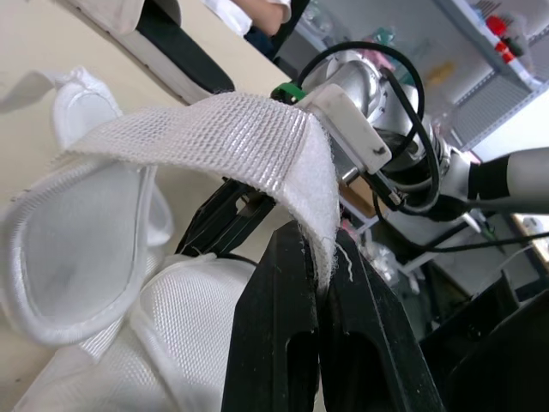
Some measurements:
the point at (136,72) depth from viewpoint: 32.6cm.
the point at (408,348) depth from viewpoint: 5.8cm.
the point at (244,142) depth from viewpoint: 7.4cm.
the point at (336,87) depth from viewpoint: 18.0cm.
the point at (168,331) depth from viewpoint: 12.7cm.
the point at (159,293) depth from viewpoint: 13.7cm.
